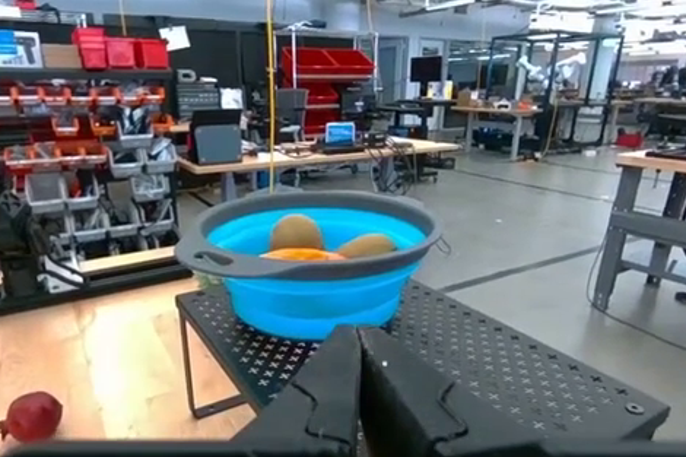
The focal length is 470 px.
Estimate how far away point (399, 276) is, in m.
0.336
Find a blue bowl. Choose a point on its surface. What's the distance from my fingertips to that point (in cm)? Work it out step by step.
Where the fingertips would meet: pixel (353, 344), depth ≈ 10.9 cm
Blue bowl: pixel (297, 298), depth ≈ 32.2 cm
Ahead = object depth - fingertip depth = 32.2 - 10.9 = 21.3 cm
Right of the fingertips ≈ -1.7 cm
Down from the fingertips ≈ 0.5 cm
Straight-line distance = √(ahead² + right² + down²) = √(21.3² + (-1.7)² + 0.5²) = 21.4 cm
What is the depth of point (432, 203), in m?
4.720
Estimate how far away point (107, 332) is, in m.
0.656
